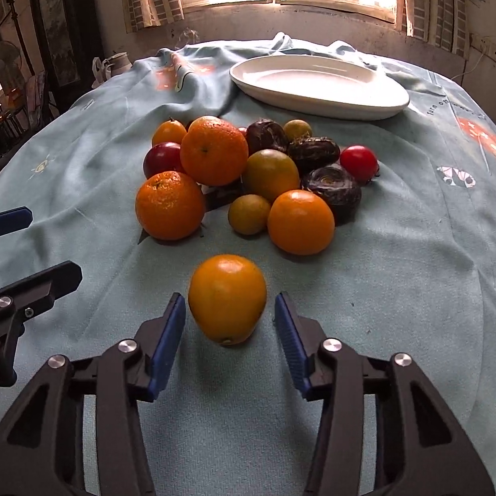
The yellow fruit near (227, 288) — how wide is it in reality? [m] about 0.035 m
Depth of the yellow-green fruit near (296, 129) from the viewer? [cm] about 19.1 cm
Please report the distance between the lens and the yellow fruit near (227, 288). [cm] about 10.1 cm
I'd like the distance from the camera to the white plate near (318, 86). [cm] about 29.9 cm
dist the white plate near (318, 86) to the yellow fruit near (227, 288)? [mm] about 342 mm
